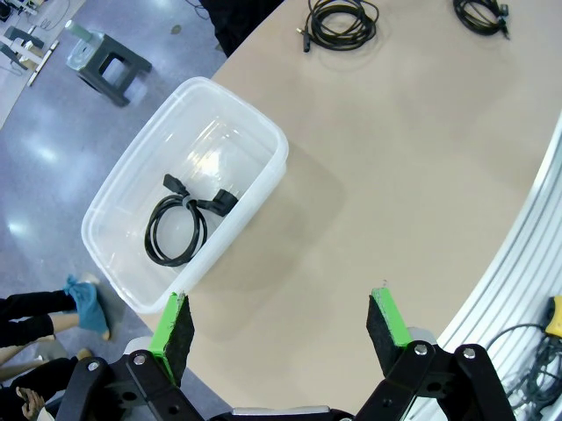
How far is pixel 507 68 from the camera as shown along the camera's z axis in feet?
1.478

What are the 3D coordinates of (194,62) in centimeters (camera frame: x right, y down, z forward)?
(-49.5, -88.8, 165.3)

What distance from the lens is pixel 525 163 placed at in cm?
42.6

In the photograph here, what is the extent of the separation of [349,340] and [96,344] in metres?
1.719

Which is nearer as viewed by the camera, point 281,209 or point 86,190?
point 281,209

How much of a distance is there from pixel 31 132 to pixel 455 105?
2811 millimetres

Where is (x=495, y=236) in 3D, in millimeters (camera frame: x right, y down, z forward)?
(343, 32, 426)

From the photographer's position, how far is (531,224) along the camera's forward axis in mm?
534

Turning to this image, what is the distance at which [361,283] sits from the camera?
1.526 feet

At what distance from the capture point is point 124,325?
1529 millimetres

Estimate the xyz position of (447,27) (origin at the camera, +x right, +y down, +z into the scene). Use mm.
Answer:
(329, -371, 487)

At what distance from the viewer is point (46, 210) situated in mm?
1780

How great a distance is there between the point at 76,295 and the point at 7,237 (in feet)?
3.942

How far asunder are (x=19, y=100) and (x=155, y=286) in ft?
9.815

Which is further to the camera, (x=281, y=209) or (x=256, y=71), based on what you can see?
(x=256, y=71)

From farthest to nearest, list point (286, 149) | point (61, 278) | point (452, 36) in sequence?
1. point (61, 278)
2. point (452, 36)
3. point (286, 149)

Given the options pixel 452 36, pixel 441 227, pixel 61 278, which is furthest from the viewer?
pixel 61 278

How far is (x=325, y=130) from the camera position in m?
0.511

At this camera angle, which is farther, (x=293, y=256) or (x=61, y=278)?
(x=61, y=278)

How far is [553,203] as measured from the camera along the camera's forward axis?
0.525 metres

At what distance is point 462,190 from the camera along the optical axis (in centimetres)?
44.8

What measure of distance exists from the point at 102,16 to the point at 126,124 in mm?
1267

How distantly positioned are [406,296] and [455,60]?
433mm
